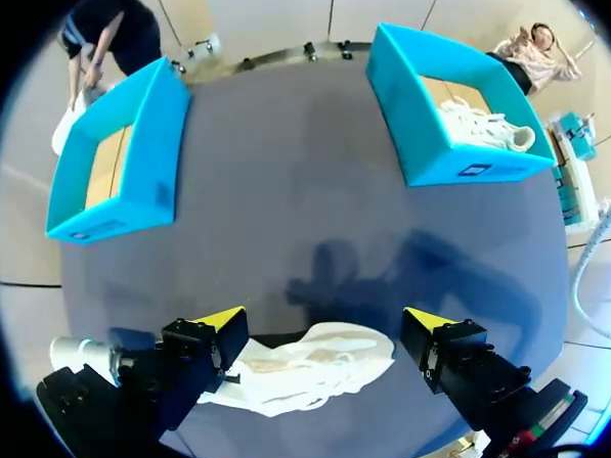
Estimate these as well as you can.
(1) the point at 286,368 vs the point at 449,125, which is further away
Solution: the point at 449,125
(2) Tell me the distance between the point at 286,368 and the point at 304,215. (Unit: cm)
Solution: 21.7 cm
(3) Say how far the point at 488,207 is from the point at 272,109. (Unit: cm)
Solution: 47.6 cm
